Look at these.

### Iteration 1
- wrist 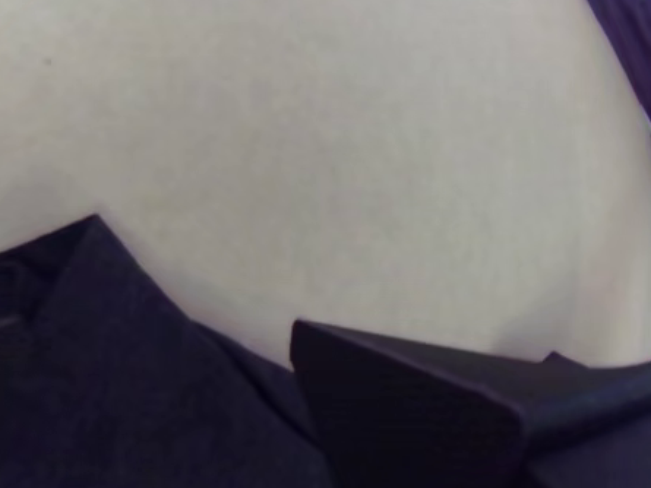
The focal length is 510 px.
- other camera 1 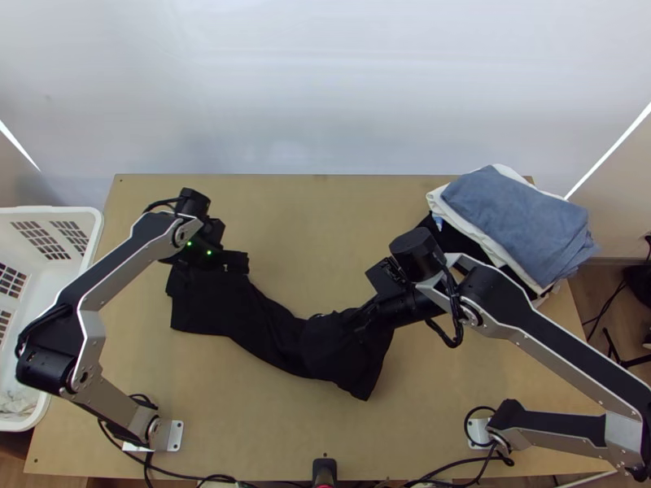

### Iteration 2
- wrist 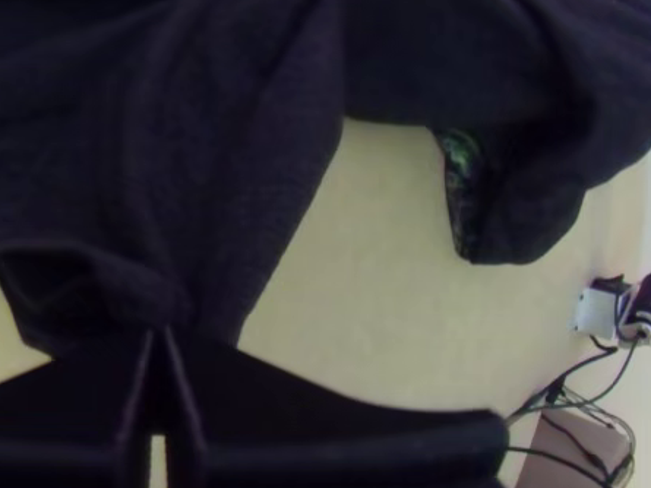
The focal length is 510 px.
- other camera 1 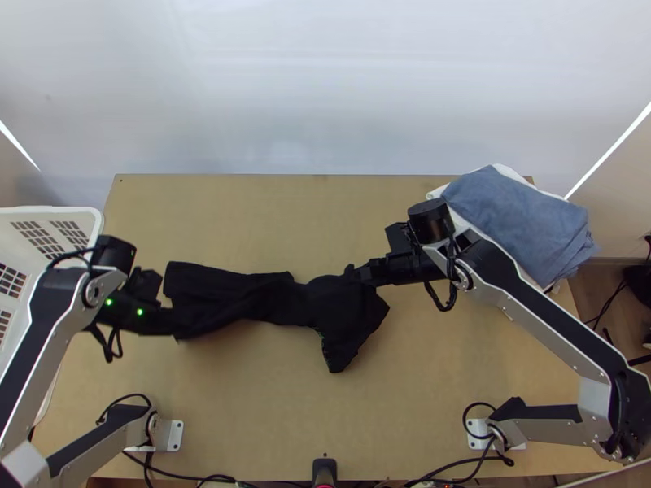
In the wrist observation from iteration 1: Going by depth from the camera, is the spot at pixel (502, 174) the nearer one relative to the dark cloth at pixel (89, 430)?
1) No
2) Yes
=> 1)
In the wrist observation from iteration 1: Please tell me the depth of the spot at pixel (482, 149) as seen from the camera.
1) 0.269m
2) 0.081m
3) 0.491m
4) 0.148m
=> 1)
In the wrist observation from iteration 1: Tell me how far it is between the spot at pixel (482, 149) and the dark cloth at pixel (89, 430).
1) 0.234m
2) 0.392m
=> 1)
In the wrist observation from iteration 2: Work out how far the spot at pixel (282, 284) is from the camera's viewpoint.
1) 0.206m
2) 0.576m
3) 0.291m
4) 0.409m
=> 3)
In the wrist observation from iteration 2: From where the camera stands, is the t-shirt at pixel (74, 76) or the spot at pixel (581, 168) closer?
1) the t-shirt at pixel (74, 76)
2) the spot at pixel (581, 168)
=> 1)
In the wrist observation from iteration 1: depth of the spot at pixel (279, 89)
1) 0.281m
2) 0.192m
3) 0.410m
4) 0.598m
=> 2)
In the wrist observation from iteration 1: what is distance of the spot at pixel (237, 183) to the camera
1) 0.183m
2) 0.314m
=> 1)
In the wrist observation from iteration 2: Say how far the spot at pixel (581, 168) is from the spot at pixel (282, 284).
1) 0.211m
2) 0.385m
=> 1)
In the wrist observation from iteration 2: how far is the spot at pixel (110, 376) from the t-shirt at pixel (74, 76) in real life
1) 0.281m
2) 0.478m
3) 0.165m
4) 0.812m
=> 3)
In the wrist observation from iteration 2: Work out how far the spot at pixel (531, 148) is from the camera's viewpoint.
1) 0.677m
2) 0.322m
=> 2)
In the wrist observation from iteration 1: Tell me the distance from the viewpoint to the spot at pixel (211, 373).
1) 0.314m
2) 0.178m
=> 2)
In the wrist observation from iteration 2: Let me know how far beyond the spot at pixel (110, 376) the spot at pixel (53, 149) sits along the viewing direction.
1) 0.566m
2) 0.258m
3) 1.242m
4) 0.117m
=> 4)
